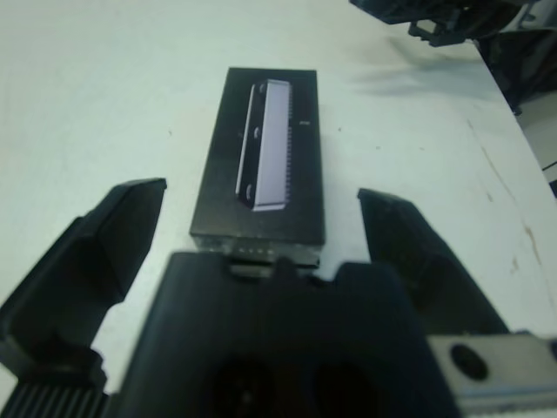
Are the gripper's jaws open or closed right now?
The gripper is open, with its jaws spread apart.
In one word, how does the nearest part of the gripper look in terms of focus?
Blurry
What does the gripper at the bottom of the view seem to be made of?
Mostly black plastic
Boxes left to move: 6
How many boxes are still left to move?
6 boxes
Distance of the surface at (x=58, y=197) from the lens? Use a full sentence.
Relative to the camera, the surface at (x=58, y=197) sits at a depth of 15.5 centimeters.
